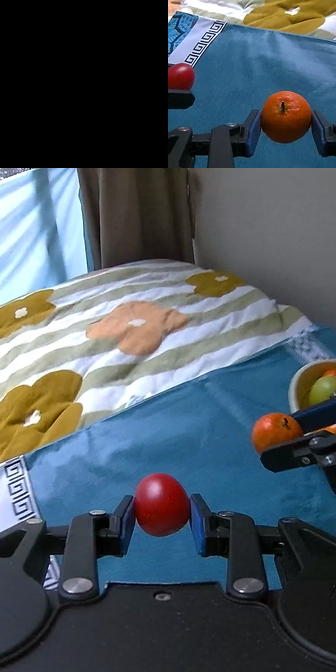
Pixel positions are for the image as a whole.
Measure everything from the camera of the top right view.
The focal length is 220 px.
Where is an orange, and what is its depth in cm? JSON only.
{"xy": [286, 116], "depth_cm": 12.5}
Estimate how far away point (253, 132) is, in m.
0.107
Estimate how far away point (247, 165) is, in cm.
21.2
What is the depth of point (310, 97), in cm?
25.2
